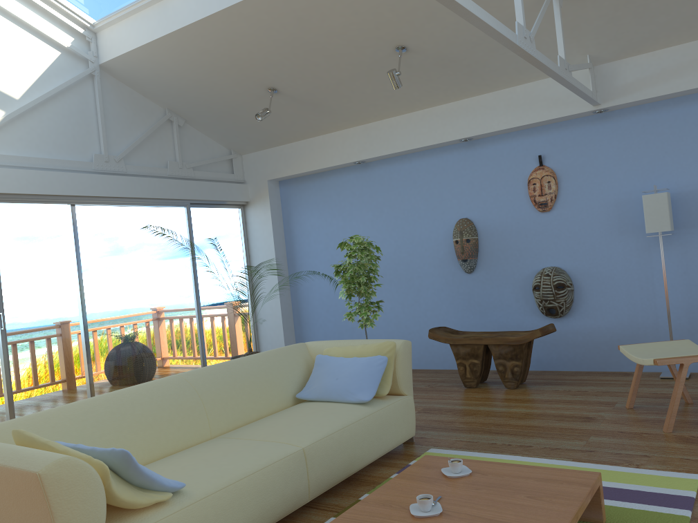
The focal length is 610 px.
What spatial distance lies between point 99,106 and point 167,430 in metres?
3.79

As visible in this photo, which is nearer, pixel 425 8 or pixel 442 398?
pixel 425 8

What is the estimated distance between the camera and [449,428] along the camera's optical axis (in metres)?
4.08

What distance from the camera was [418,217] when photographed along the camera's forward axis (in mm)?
6194

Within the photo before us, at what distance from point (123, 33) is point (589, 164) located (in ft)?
14.0

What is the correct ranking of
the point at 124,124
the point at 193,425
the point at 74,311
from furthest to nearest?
1. the point at 124,124
2. the point at 74,311
3. the point at 193,425

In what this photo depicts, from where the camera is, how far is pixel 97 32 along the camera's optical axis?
18.7 ft

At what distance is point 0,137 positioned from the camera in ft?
16.3

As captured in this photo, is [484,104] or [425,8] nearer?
[425,8]

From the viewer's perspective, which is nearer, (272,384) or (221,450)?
(221,450)

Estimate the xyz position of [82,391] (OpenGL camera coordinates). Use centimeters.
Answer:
(-231, -113, -533)

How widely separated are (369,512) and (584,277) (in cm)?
368

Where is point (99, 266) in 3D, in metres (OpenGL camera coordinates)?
(-2.26, -0.04, -5.58)

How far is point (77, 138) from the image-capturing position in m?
5.54

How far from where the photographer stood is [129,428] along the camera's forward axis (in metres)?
2.86

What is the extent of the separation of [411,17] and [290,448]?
337 centimetres

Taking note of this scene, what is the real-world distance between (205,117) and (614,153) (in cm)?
401

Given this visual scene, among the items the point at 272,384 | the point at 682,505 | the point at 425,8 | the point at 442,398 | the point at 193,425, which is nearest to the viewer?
the point at 682,505

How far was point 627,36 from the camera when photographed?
183 inches

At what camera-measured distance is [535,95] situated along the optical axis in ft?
17.3

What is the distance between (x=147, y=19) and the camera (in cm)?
531

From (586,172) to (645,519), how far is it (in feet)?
11.3

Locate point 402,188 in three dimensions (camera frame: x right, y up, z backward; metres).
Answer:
(0.55, 0.74, -6.28)
